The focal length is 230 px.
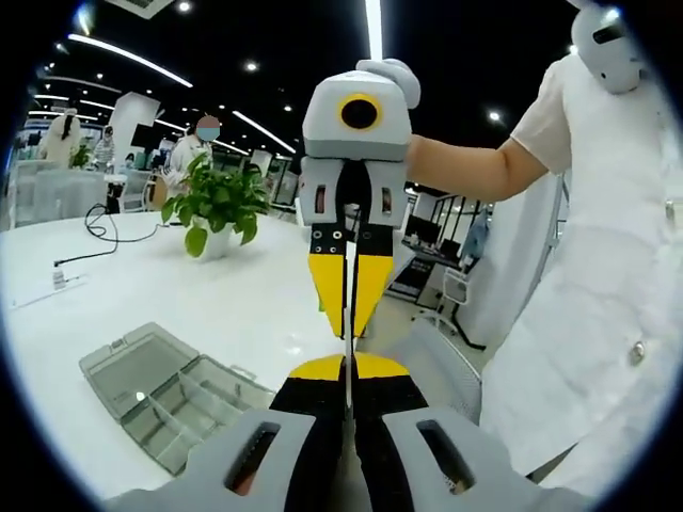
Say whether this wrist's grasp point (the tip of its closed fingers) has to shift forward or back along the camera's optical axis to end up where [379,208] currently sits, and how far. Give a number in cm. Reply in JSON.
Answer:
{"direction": "forward", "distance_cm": 2.9}

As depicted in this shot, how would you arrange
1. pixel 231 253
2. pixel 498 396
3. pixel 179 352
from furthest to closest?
pixel 231 253, pixel 179 352, pixel 498 396

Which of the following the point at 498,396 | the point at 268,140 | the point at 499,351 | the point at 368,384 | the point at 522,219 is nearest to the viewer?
the point at 368,384

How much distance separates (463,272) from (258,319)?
2.769 metres

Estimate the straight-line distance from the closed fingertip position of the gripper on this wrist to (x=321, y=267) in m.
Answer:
0.056

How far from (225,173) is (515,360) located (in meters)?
0.767

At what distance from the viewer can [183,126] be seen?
375.7 cm

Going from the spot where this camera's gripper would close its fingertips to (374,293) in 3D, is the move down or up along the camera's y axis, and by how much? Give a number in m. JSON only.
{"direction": "up", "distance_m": 0.038}

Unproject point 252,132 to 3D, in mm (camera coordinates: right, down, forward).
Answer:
(-2354, -3063, 4671)

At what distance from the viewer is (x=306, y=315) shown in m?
0.519

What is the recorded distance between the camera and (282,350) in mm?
365

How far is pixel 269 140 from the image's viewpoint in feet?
15.754

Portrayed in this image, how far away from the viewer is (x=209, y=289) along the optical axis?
46.4 cm

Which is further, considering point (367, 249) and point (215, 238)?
point (215, 238)

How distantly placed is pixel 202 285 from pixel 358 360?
1.680 feet

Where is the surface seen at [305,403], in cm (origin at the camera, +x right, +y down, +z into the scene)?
(-1.4, 5.2, 6.5)

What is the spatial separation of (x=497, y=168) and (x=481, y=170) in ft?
0.117

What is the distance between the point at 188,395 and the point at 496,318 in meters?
2.404

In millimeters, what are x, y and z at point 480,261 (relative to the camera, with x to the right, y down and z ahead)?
(1657, 81, 2429)

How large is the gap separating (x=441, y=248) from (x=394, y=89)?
3.599 m

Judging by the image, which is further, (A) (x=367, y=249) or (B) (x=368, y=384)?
(A) (x=367, y=249)

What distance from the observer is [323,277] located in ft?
0.409

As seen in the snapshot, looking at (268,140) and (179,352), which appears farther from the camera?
(268,140)

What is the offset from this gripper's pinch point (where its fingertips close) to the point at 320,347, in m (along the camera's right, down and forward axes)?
(-0.054, 0.121, 0.296)

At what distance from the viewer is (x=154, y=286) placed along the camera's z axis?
1.195ft

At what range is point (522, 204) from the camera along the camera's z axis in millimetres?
1838

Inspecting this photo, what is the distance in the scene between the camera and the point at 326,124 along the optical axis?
13.0 cm
